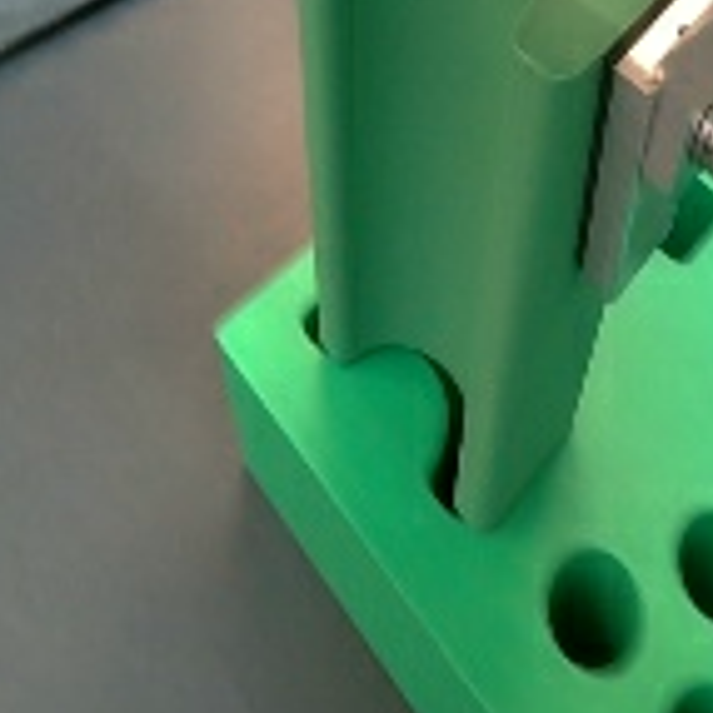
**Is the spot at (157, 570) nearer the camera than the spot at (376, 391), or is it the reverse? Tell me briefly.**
The spot at (376, 391).

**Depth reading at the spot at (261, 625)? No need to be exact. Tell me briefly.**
Maybe 226 millimeters.

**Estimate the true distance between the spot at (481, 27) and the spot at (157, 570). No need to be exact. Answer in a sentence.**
They're about 157 millimeters apart.

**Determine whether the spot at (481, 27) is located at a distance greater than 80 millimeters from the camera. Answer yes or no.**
yes

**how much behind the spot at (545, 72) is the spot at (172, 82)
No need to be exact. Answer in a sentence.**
My estimate is 232 millimeters.

